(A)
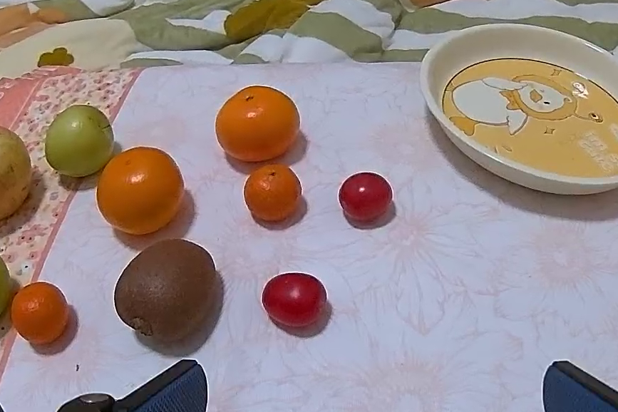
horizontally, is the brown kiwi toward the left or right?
left
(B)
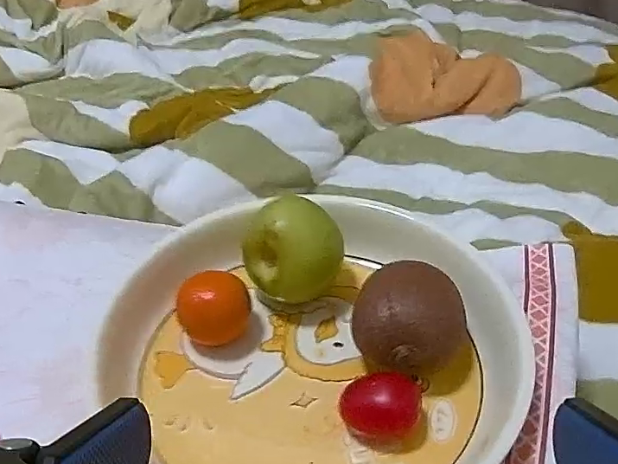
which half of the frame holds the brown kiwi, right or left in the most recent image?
right
